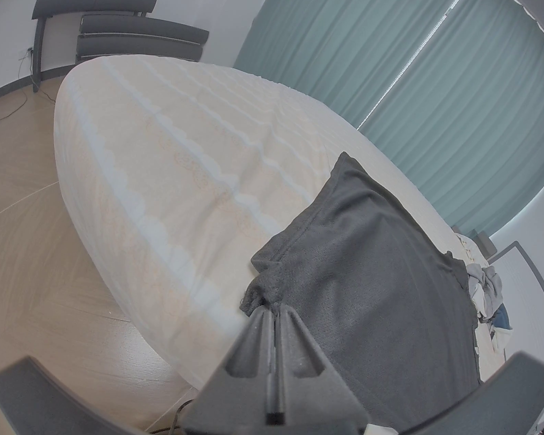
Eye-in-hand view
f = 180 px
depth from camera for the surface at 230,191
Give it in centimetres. 14.9
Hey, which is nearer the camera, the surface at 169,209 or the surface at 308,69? surface at 169,209
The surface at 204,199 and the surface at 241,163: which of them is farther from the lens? surface at 241,163
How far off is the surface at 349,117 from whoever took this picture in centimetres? 138.4
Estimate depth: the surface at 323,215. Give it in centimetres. 18.5
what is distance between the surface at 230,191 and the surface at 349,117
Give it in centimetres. 168.1
